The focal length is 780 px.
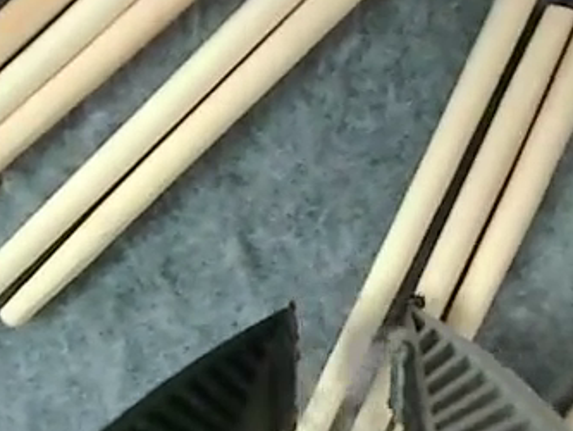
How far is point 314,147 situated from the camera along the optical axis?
0.418 feet

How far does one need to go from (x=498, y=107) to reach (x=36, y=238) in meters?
0.080

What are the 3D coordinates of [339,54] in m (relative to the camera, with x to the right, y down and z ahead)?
(0.008, -0.025, 0.122)

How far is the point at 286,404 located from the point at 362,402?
0.076 ft

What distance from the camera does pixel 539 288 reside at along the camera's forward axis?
0.426 ft

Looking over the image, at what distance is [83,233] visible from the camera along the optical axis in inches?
5.26

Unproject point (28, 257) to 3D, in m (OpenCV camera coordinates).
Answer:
(-0.045, 0.007, 0.137)

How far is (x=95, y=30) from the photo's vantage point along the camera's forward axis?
12.1 centimetres

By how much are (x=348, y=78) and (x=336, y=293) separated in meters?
0.038

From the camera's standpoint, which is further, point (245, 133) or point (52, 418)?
point (52, 418)

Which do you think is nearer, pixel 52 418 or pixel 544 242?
pixel 544 242

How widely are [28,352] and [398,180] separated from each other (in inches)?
3.01

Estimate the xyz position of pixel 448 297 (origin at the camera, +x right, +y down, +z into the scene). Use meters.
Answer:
(0.027, 0.014, 0.130)

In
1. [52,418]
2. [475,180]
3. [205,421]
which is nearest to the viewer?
[205,421]

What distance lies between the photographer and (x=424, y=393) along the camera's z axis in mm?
106

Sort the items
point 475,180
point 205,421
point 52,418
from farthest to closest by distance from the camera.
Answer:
point 52,418 → point 475,180 → point 205,421

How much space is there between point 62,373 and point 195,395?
51mm

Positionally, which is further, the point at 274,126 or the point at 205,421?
the point at 274,126

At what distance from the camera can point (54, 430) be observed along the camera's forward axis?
153mm

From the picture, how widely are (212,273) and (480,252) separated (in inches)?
1.83

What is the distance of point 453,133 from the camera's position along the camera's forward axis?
0.394 feet

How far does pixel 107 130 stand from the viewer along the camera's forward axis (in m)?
0.131

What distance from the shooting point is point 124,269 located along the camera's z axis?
14.0 cm
